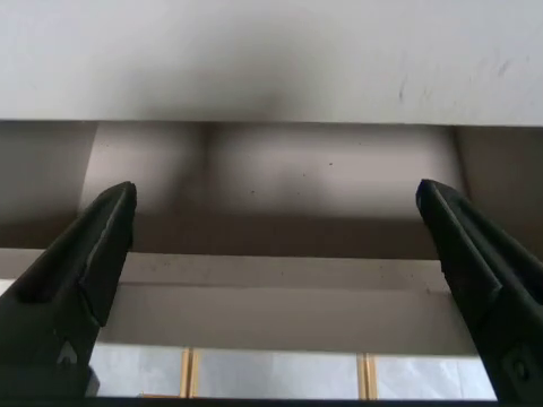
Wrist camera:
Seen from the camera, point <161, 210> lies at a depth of 311 mm.
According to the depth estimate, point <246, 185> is 332 mm from the camera.
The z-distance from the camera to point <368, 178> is 344 mm.
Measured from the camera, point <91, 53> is 117 mm away.
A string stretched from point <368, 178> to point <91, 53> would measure 272 mm.
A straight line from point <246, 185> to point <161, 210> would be 77 mm long.
